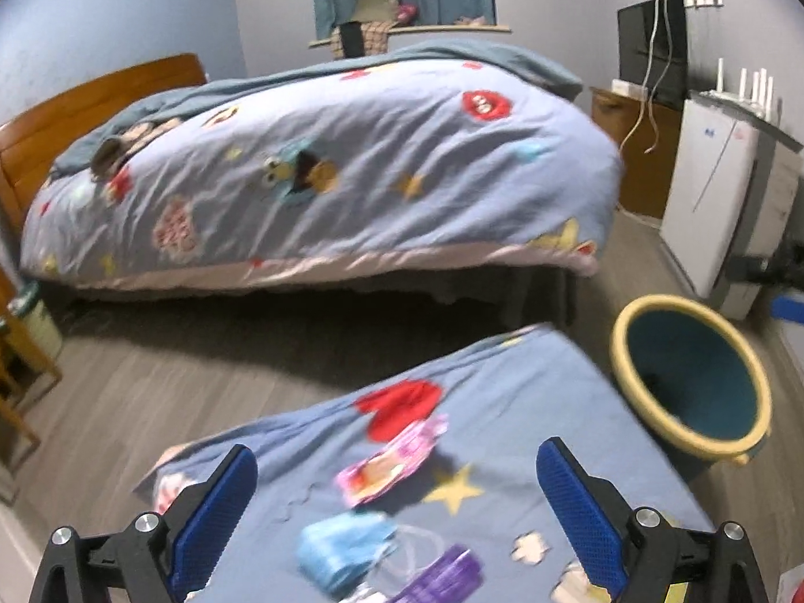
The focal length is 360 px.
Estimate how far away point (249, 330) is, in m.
0.844
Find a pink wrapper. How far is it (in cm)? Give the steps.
Position in the image: (390, 470)
Endpoints: (343, 496), (445, 425)
Apparent span = sqrt((445 - 343)^2 + (496 - 425)^2) = 124 px
Actual span ≈ 11.4 cm
Depth = focal length * actual span / apparent span = 360 * 11.4 / 124 = 33.1 cm
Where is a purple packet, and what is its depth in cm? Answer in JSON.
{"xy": [434, 592], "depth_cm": 21.7}
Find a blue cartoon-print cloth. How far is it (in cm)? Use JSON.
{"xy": [514, 405], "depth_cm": 35.6}
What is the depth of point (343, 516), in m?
0.280
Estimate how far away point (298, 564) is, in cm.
26.1
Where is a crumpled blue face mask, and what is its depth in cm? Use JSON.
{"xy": [344, 549], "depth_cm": 24.7}
